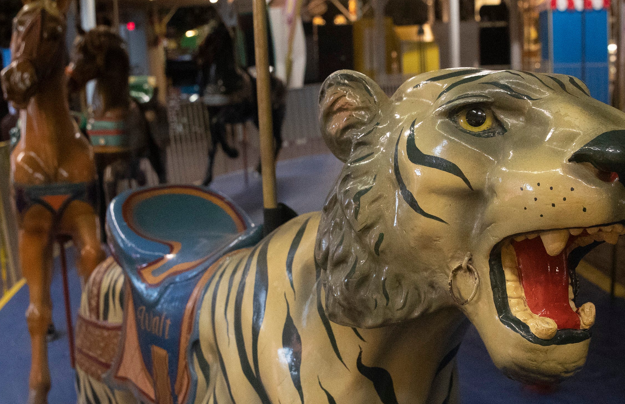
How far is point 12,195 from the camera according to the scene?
2372mm

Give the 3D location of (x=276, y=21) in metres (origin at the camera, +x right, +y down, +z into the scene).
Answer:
(-0.37, -1.87, 7.08)

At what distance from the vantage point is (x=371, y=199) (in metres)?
0.66

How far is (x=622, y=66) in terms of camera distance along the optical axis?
2.99 metres

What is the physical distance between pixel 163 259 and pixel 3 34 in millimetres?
8898

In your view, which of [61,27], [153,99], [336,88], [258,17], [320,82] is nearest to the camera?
[336,88]

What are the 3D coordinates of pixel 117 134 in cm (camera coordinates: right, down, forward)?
(-113, -39, 397)

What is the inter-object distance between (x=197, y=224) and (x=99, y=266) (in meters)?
0.33

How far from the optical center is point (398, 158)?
0.64m

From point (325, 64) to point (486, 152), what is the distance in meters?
5.86

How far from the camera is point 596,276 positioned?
3.69 meters

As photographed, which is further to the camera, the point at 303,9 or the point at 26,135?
the point at 303,9

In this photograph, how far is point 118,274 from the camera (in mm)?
1380

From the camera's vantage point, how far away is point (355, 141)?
714mm

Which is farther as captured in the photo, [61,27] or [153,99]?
[153,99]

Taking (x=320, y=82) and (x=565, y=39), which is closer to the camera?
(x=320, y=82)

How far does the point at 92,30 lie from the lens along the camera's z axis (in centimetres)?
332

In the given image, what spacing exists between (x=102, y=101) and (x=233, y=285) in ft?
10.5

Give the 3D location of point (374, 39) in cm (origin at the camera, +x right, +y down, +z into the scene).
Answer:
(59, -153, 639)

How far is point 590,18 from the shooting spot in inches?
368

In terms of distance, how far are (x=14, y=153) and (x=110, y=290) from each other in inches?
48.0

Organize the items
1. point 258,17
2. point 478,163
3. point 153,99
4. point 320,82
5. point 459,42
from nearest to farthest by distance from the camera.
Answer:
point 478,163 → point 258,17 → point 153,99 → point 320,82 → point 459,42

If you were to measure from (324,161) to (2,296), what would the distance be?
2508 millimetres
